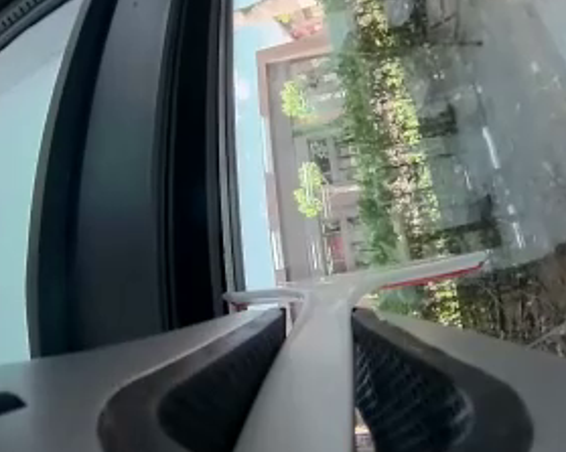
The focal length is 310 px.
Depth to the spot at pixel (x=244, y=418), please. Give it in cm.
about 10.3 centimeters

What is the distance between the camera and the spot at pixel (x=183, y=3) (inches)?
about 10.1 inches

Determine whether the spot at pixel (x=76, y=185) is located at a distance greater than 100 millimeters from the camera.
yes

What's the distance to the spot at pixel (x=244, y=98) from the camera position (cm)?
about 27.6 centimeters

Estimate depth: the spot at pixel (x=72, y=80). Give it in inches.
about 7.3 inches

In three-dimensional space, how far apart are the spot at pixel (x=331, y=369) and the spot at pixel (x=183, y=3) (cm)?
about 33.4 centimeters

